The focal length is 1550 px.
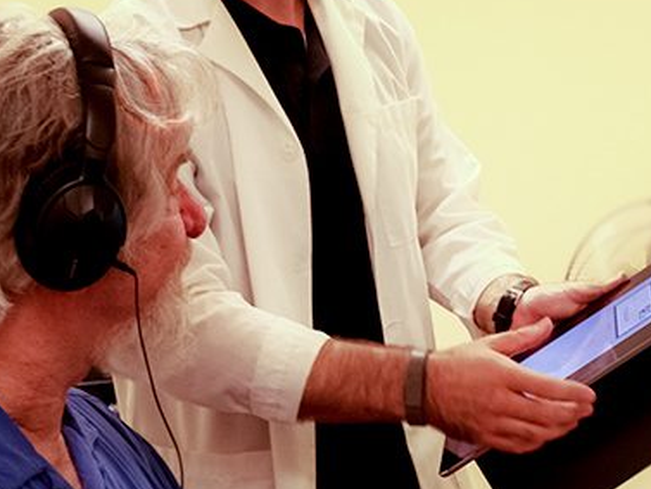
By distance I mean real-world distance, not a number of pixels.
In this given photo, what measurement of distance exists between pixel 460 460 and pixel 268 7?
27.3 inches

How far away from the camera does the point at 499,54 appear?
3535 millimetres

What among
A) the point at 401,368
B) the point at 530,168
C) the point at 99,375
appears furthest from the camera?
the point at 530,168

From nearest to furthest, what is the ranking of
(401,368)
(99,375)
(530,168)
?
(401,368), (99,375), (530,168)

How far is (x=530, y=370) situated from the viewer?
1.55 m

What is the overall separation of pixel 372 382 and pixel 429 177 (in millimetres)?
514

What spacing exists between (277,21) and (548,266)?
169 centimetres

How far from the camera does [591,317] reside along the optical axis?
1620 mm

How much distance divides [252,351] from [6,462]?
1.85ft

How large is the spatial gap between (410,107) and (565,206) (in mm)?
1567

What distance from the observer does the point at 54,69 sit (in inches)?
46.1

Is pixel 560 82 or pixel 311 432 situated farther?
pixel 560 82

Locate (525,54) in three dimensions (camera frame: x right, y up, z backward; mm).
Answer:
(461, 437, -3536)

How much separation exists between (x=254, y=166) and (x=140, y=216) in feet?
2.01

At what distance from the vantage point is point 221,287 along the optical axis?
1759 millimetres

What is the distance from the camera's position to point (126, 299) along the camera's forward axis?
50.1 inches

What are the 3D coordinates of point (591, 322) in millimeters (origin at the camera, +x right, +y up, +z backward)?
(278, -81, -1607)

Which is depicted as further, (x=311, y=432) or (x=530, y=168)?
(x=530, y=168)

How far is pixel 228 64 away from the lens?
6.15ft

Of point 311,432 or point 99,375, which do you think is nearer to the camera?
point 311,432

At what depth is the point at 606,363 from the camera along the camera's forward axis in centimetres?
146

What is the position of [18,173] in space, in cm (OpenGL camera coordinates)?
(-23, 5, -115)

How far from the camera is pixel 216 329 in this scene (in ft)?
5.55
